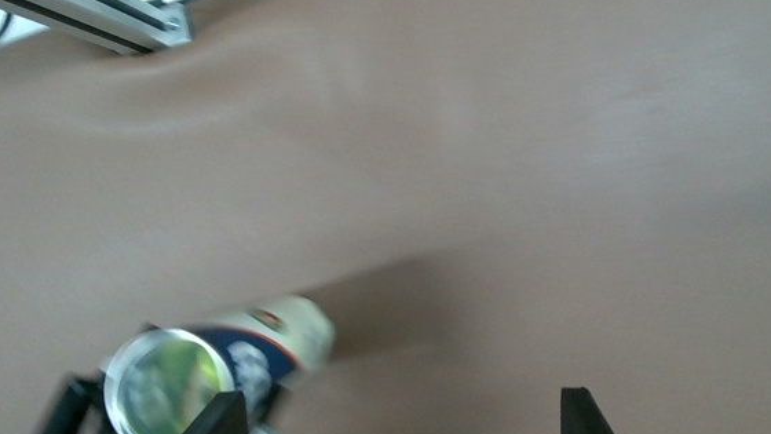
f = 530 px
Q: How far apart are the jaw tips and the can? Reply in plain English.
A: That's about 20.4 centimeters.
